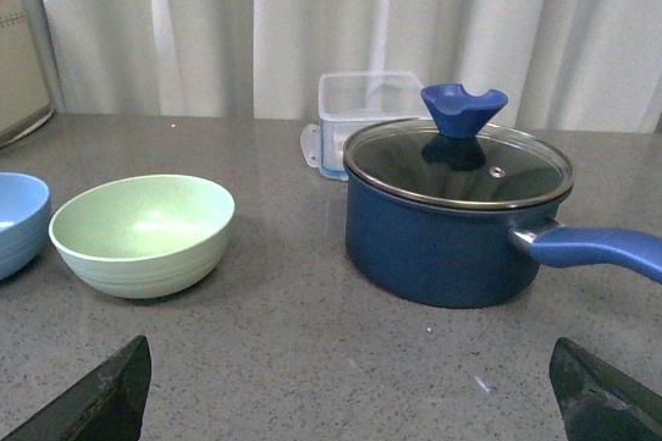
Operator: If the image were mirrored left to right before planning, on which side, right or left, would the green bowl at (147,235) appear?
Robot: right
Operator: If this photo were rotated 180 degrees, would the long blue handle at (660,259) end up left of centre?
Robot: yes
